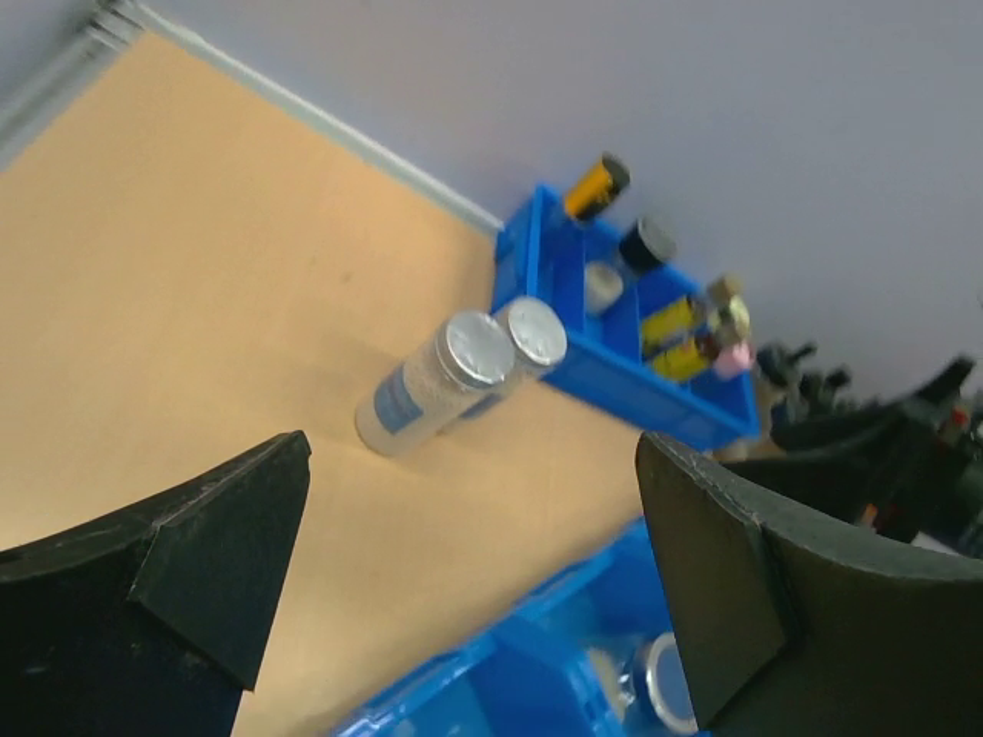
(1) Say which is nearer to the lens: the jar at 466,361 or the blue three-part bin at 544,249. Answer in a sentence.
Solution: Looking at the jar at 466,361 and the blue three-part bin at 544,249, what sits nearer the lens is the jar.
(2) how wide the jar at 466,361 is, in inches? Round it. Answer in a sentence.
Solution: The true width of the jar at 466,361 is 2 in.
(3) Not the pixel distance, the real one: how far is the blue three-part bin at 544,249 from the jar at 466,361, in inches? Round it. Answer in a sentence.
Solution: Taking depth into account, the blue three-part bin at 544,249 and the jar at 466,361 are 12 in apart.
